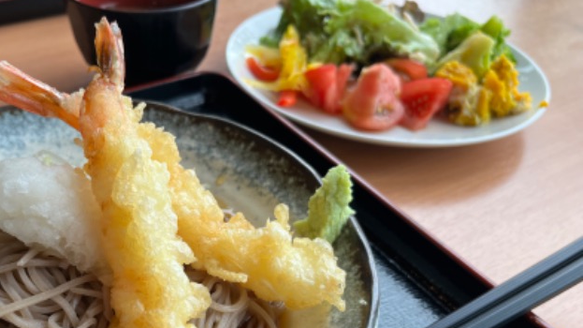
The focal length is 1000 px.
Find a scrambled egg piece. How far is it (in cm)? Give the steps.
Position in the image: (483, 92)
Edge pixels: (435, 75), (530, 95)
Apparent size = sqrt((530 - 435)**2 + (95 - 75)**2) = 97 px
Real size ~ 5.1 cm
Distance from the camera = focal length * real size / apparent size = 1000 * 5.1 / 97 = 52.6 cm
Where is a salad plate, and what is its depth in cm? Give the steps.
Position in the image: (397, 133)
Edge pixels: (231, 71), (537, 119)
Apparent size = sqrt((537 - 231)**2 + (119 - 71)**2) = 310 px
Real size ~ 16.1 cm
Distance from the camera = focal length * real size / apparent size = 1000 * 16.1 / 310 = 51.9 cm
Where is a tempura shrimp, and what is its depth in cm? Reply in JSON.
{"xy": [151, 278], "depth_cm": 35.9}
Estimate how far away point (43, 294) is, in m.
0.379
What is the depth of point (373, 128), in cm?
50.7
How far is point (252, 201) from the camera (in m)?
0.435
